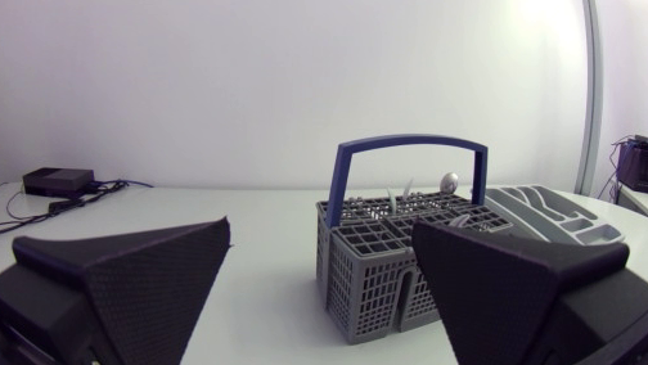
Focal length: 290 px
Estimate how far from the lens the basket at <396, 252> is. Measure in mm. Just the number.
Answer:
256
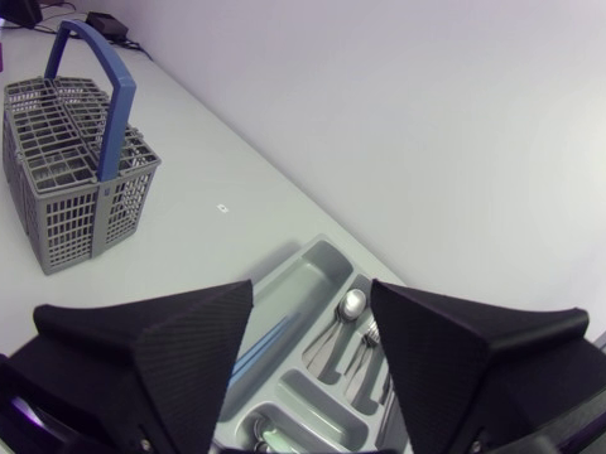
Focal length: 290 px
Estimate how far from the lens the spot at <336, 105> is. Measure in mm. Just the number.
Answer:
611
